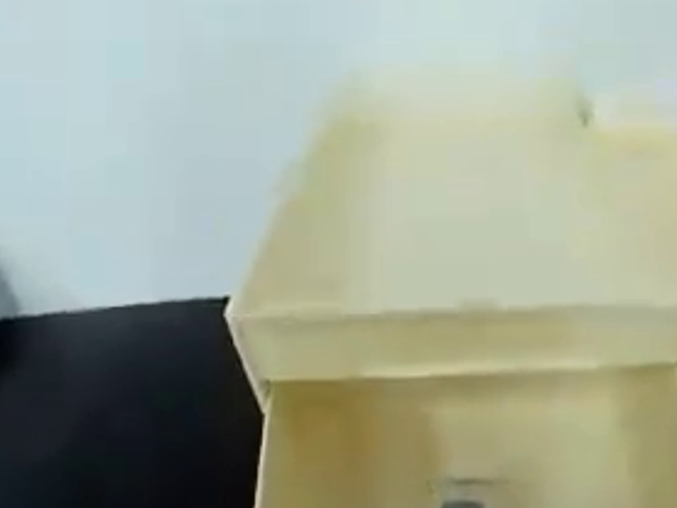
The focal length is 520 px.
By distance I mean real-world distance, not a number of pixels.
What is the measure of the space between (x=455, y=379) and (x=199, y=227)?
280 millimetres

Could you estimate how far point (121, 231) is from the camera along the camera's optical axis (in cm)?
39.4

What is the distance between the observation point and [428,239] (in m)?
0.161

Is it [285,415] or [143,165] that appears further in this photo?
[143,165]

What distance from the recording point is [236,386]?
327 mm

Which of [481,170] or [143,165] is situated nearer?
[481,170]

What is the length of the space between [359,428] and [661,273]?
104 millimetres

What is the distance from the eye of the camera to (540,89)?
0.293 m

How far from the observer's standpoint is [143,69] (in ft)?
1.052

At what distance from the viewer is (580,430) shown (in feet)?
0.479

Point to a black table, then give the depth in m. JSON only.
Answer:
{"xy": [42, 504], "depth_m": 0.264}

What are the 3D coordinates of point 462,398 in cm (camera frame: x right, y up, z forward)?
(3.8, -4.5, 15.3)

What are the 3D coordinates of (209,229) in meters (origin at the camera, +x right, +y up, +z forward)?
(-0.097, 0.021, 0.384)

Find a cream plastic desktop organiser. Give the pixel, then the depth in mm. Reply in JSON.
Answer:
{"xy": [484, 231], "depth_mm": 161}

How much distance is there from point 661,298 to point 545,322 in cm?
3.3

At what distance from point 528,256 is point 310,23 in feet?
0.715

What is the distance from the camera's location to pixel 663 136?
0.221m

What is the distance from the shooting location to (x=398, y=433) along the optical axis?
158 millimetres
